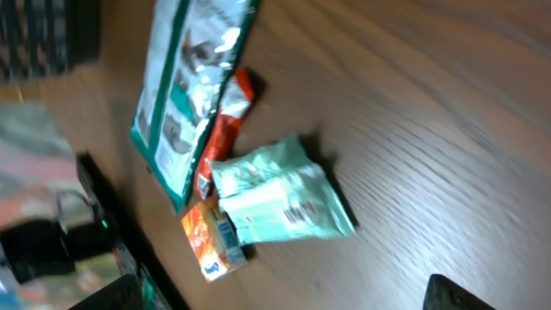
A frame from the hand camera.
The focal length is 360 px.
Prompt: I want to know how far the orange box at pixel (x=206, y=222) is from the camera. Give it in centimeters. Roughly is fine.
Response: 34

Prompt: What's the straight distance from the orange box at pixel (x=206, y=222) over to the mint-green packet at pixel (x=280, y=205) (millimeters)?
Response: 114

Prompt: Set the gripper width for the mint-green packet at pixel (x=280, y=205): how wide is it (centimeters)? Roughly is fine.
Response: 7

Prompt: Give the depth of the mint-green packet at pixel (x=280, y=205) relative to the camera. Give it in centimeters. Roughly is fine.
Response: 25

